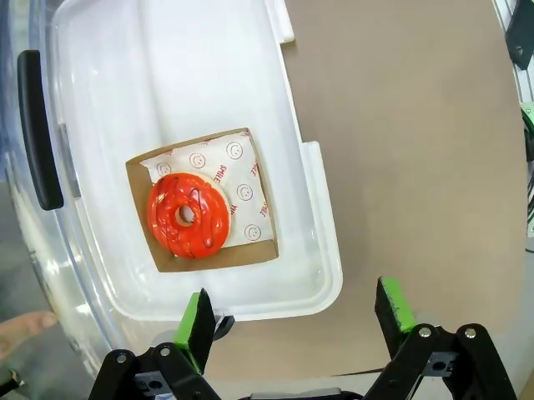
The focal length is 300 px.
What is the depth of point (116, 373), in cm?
8.1
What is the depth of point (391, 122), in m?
0.279
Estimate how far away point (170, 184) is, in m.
0.294
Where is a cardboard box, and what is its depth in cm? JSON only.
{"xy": [260, 252], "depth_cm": 30.9}
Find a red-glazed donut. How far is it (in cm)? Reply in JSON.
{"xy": [198, 239], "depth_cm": 29.6}
